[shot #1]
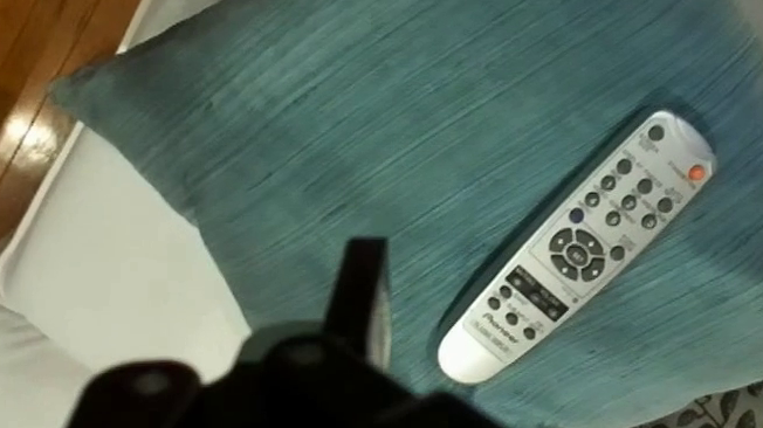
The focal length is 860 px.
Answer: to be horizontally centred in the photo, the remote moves left.
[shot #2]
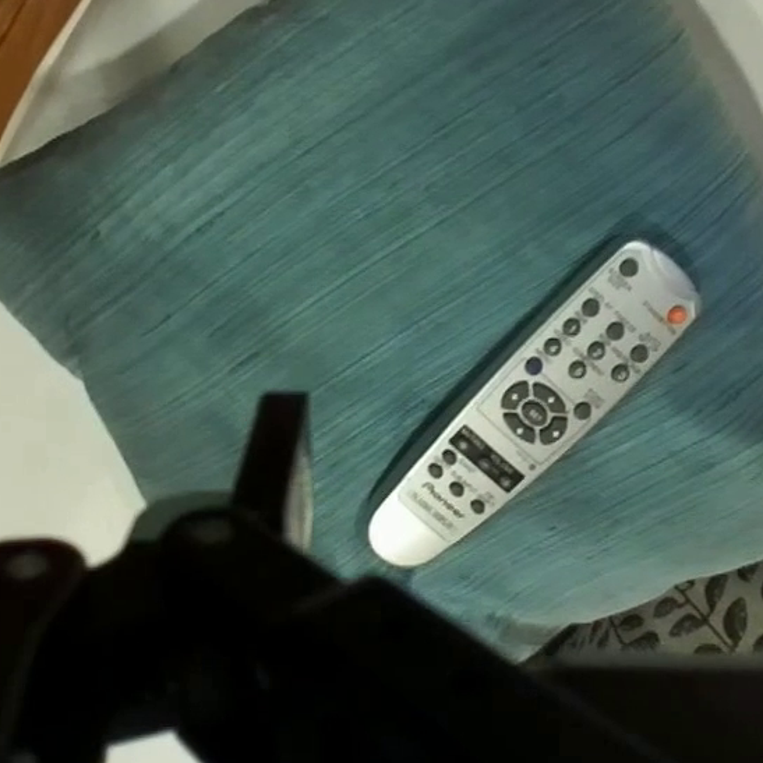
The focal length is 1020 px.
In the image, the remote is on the right.
